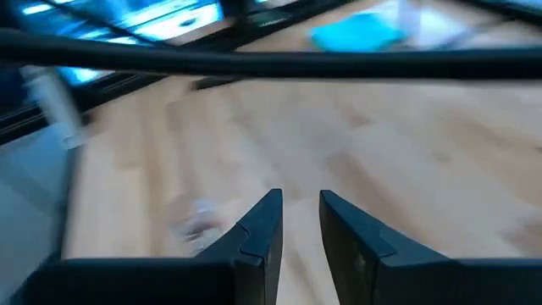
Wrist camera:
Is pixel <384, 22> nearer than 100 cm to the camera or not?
Yes.

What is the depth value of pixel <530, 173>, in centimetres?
27.2 cm.

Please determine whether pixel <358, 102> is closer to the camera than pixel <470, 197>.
No.

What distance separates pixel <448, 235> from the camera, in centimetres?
25.0 cm.

